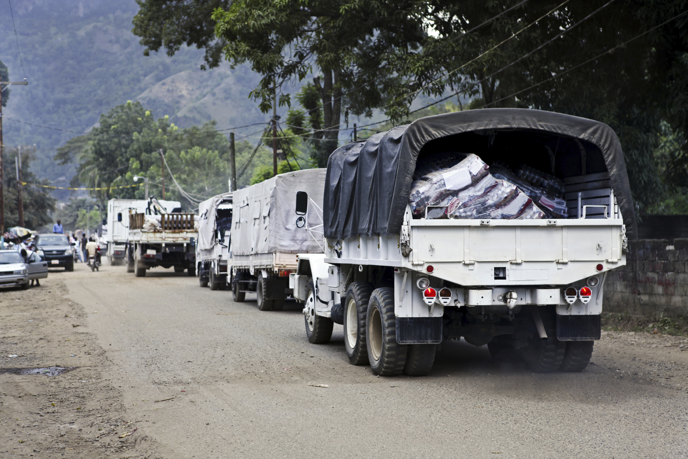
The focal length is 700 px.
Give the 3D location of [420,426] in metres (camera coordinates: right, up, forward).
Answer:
(0.67, -1.73, 6.18)

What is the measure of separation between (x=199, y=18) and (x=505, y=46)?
15.1m

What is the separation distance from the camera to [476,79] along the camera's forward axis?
20.0 m

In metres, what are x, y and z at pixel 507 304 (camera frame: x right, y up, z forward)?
(1.79, -0.82, 7.72)

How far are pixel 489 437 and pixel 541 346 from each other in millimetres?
3031

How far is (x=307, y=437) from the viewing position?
5.89 metres

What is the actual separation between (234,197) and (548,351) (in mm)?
14355

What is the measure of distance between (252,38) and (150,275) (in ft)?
46.9

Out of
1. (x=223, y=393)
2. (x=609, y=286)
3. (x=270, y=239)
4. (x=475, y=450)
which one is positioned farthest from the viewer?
(x=270, y=239)

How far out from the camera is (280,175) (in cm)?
1678

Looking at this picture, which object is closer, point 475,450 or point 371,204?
point 475,450

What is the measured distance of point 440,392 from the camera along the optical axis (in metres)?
7.60

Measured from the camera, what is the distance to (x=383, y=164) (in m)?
8.35

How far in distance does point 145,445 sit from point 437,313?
3.51m

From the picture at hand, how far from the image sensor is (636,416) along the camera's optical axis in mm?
6438

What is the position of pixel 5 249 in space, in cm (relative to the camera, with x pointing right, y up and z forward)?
(-1201, -71, 2488)

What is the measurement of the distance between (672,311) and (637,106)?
5.73 m

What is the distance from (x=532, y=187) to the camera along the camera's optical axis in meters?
8.74

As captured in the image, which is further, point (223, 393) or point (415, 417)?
point (223, 393)

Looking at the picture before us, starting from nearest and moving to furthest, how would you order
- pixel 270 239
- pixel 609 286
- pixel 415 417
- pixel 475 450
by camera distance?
pixel 475 450 → pixel 415 417 → pixel 609 286 → pixel 270 239

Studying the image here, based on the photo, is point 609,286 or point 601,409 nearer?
point 601,409

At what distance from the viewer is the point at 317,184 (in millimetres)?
16781

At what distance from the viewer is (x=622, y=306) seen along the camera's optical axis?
13.6 meters
